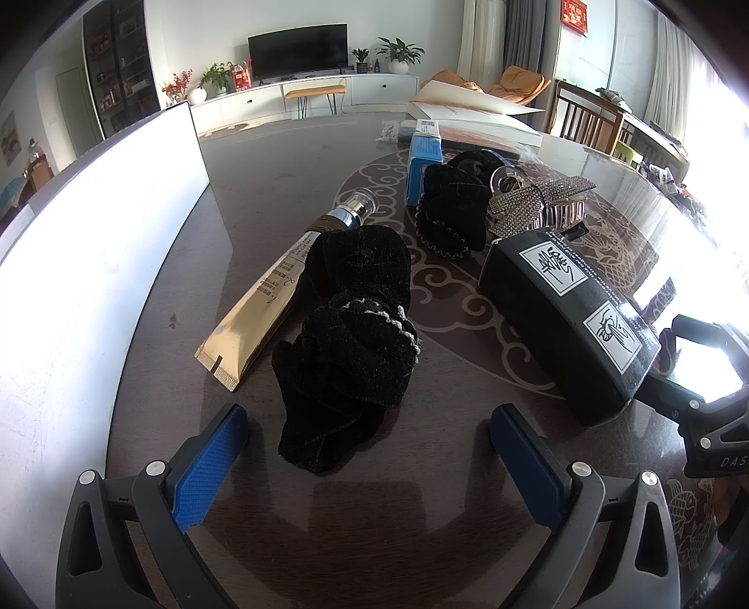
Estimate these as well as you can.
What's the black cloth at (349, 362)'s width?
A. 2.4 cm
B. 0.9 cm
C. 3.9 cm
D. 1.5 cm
C
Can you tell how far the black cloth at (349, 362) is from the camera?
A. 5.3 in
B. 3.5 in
B
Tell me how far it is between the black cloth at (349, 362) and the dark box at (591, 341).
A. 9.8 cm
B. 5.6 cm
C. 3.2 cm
A
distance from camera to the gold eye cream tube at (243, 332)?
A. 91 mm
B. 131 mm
B
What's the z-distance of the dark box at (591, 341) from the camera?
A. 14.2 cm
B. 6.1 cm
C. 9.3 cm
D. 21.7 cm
C
